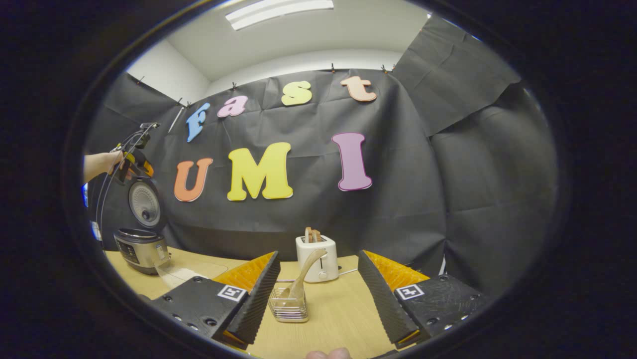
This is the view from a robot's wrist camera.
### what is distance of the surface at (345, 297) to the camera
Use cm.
Approximately 35.1 cm.

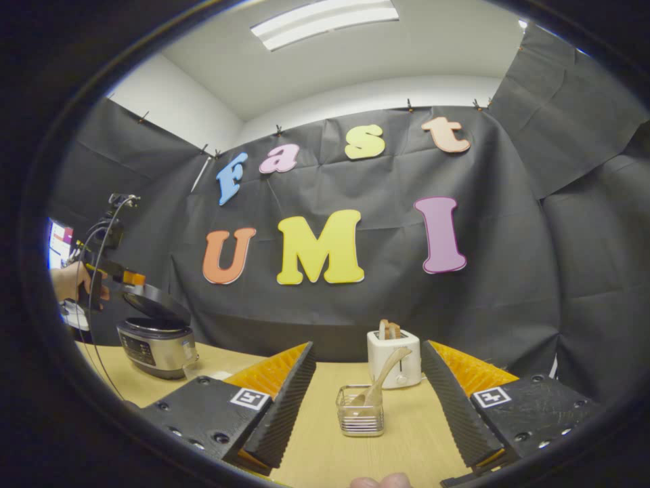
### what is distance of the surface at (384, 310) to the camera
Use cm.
Approximately 69.9 cm.

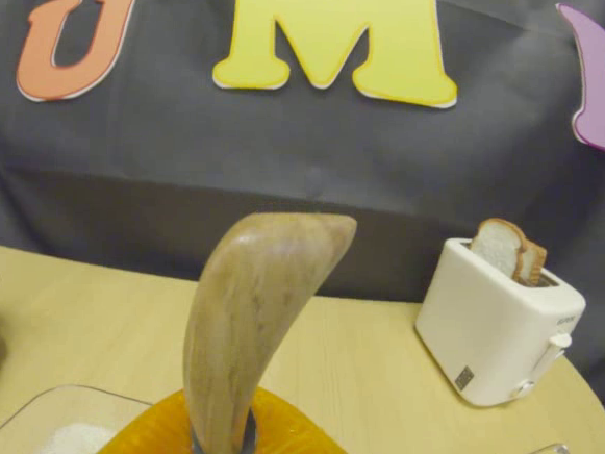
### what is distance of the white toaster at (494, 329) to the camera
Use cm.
Approximately 32.1 cm.

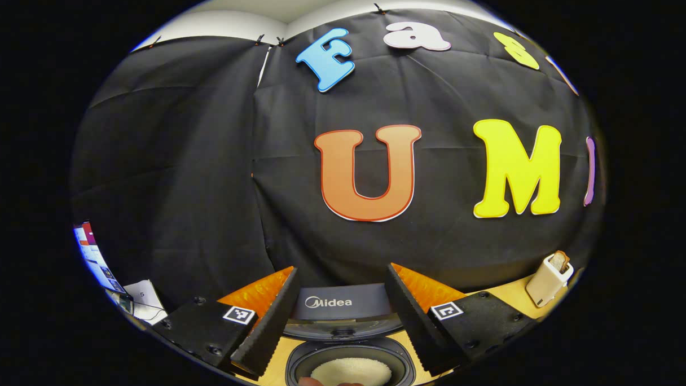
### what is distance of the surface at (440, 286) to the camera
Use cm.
Approximately 9.3 cm.

